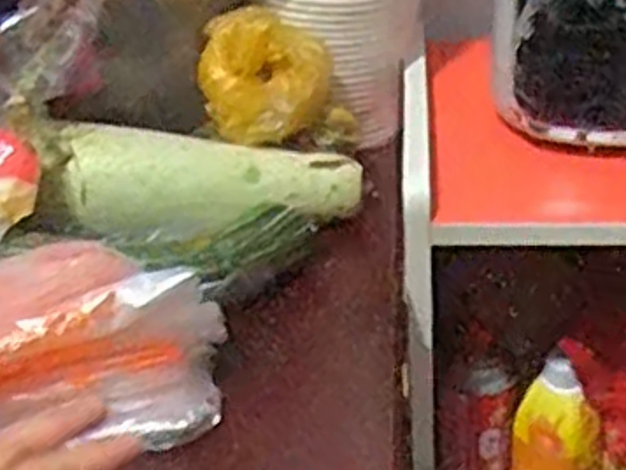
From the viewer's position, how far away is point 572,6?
0.654m

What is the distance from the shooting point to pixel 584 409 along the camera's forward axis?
78.8cm

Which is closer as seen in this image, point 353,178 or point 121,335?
point 121,335

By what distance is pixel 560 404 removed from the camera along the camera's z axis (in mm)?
791

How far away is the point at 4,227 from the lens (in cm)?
63.2

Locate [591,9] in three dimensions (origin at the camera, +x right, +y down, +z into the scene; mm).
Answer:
(179, -144, 653)

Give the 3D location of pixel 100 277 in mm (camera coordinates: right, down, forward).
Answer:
(-111, 22, 536)

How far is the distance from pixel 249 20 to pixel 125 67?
96 millimetres

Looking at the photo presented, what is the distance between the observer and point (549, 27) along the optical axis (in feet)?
2.175

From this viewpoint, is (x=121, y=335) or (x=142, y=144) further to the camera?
(x=142, y=144)

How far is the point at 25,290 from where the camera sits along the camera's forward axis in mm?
534

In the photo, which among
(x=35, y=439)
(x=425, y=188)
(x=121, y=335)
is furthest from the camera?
(x=425, y=188)

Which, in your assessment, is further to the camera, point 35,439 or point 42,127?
point 42,127

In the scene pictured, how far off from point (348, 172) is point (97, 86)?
184 millimetres

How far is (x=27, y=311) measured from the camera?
53.4 centimetres

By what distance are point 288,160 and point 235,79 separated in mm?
69

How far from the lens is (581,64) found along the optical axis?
2.209 feet

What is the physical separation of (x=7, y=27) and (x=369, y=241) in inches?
10.82

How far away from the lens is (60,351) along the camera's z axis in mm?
530

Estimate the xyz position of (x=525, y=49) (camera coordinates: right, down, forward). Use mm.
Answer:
(141, -123, 678)

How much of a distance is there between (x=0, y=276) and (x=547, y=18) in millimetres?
376

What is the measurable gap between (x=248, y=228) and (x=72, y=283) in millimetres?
142

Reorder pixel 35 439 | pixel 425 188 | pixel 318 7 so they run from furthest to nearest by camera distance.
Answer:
pixel 318 7 → pixel 425 188 → pixel 35 439
